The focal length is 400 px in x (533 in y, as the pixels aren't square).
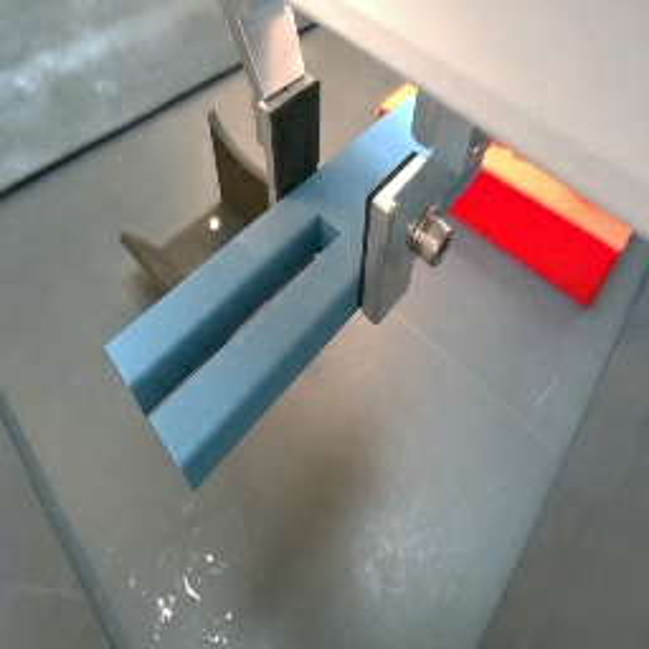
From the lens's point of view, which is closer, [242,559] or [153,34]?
[242,559]

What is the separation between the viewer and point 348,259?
0.137 metres

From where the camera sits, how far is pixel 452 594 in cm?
22.4

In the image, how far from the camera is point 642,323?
302 millimetres

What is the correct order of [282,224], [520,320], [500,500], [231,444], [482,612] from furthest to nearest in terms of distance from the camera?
[520,320]
[500,500]
[482,612]
[282,224]
[231,444]

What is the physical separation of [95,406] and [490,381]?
0.290 m

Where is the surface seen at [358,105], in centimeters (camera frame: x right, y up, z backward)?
(5.2, 20.5, -49.0)

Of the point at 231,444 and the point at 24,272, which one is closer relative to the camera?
the point at 231,444

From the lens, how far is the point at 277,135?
0.139 meters

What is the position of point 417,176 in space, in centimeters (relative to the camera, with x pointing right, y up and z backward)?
(2.9, 3.2, -11.3)

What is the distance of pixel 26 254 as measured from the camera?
35.9 cm

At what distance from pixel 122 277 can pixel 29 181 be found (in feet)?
0.558

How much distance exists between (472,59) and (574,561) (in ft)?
0.716

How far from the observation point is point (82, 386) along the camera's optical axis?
29.1 cm

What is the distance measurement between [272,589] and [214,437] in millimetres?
147

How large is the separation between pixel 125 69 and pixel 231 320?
1.442 ft

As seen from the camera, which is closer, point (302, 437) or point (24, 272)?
point (302, 437)

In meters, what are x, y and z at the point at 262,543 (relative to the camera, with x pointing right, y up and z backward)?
(-0.033, -0.099, -0.238)

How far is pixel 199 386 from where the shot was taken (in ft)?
0.373

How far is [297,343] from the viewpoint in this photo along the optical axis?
0.123m

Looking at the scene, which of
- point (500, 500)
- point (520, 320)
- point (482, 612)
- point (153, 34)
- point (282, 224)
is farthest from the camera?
point (153, 34)

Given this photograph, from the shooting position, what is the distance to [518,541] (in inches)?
9.40

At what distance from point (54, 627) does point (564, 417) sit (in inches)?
12.79
